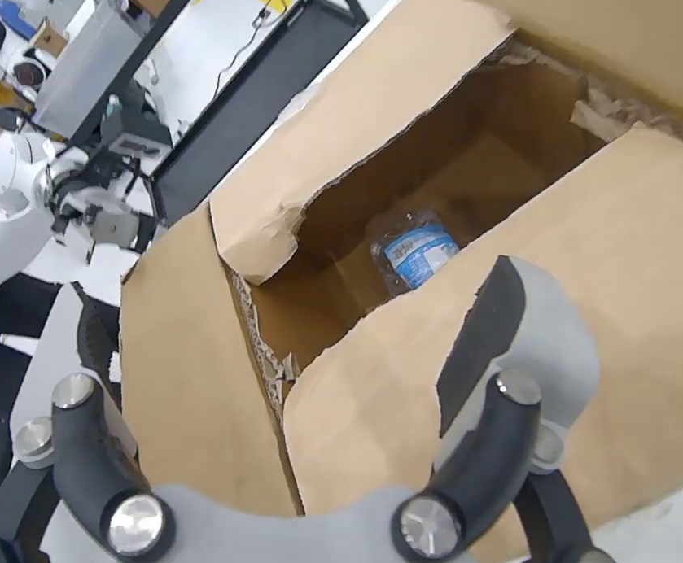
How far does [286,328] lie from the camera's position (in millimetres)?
298

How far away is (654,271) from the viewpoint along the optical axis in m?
0.154

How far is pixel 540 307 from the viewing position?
88mm

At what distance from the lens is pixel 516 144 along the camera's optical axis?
334 mm

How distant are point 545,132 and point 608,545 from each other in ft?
0.877

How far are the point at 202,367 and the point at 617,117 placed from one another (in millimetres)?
277

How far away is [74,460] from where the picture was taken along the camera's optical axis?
0.217 feet

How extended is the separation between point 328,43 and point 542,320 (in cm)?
89.8

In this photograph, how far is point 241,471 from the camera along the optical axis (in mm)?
227

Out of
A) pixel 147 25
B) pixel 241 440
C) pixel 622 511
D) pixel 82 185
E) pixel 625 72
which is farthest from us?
pixel 147 25

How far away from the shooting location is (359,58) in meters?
0.267

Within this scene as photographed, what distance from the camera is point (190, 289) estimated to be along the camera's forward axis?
298mm

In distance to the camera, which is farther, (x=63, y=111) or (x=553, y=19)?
(x=63, y=111)

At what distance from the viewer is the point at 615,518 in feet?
0.471

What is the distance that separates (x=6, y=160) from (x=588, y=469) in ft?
1.834

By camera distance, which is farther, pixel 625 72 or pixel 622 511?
pixel 625 72

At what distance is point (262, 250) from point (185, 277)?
7.7 centimetres

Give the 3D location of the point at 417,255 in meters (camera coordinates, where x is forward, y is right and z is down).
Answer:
(0.318, 0.059, -0.018)

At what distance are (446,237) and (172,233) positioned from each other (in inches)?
9.27

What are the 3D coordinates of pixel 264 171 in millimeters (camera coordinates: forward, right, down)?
(284, -57, -79)

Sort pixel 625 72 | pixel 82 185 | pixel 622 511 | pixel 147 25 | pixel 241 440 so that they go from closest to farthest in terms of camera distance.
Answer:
1. pixel 622 511
2. pixel 625 72
3. pixel 241 440
4. pixel 82 185
5. pixel 147 25

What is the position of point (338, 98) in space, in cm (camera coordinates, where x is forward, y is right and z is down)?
(26.4, -0.2, -12.5)

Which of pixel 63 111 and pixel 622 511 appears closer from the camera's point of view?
pixel 622 511
